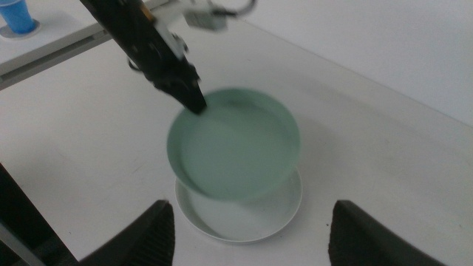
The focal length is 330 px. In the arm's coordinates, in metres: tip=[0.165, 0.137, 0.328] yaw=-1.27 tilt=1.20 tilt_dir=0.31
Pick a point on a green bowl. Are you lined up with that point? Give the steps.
Green bowl: pixel (233, 144)
Where the gripper would land, going straight down: below the picture
Gap right in the picture ≈ -0.014 m
Gap up in the picture ≈ 0.262 m
Picture right, in the arm's axes = (cos(yaw), sin(yaw)) = (cos(-1.27), sin(-1.27)) = (0.296, -0.955)
Picture up, in the arm's axes = (-sin(yaw), cos(yaw)) = (0.955, 0.296)
Move = gap right * picture right + gap up * picture up = -0.014 * (0.296, -0.955) + 0.262 * (0.955, 0.296) = (0.246, 0.091) m
New position = tip + move = (0.165, 0.137) + (0.246, 0.091) = (0.411, 0.228) m
Length of the move = sqrt(0.246^2 + 0.091^2) = 0.262 m
Lined up (within 0.02 m)? 0.262 >= 0.02, so no
